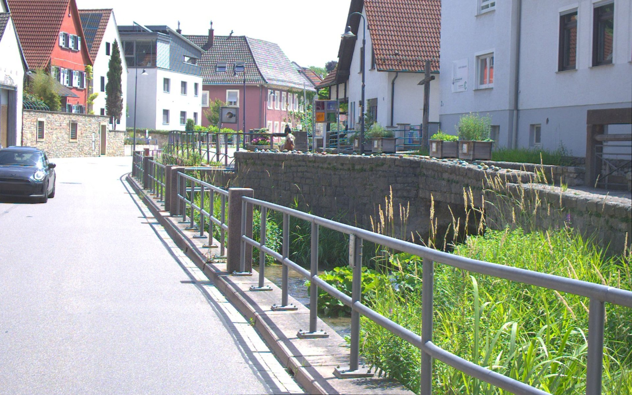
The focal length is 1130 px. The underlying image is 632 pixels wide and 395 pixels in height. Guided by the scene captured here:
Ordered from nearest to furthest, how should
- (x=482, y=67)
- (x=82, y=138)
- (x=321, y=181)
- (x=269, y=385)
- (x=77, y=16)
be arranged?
(x=269, y=385) < (x=321, y=181) < (x=482, y=67) < (x=82, y=138) < (x=77, y=16)

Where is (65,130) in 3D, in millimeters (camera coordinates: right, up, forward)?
(-15711, 3924, 71250)

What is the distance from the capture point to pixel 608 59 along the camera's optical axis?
31.8m

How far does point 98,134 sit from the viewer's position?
77013mm

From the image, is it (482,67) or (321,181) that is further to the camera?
(482,67)

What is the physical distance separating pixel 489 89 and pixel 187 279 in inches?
1084

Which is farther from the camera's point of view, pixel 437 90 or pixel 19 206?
pixel 437 90

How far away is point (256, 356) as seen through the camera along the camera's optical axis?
29.8ft

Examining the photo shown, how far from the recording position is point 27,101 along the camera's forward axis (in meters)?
64.6

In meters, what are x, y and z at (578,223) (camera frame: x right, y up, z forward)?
(3.45, -0.39, 14.71)

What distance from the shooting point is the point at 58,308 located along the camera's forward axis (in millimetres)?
11629

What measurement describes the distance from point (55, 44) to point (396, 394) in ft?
239

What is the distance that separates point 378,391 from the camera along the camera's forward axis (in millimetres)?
7436

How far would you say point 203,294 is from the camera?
13.3m

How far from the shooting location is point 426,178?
21.3 meters

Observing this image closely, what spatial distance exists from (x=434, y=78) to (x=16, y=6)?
3434 cm

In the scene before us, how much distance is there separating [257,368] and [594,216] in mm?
7106

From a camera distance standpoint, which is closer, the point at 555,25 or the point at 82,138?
the point at 555,25

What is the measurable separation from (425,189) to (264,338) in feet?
37.9

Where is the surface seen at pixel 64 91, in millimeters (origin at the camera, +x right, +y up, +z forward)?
(-15892, 6450, 71774)

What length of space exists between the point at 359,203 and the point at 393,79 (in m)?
31.0

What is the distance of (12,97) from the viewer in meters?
61.3

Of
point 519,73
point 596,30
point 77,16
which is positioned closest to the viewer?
point 596,30
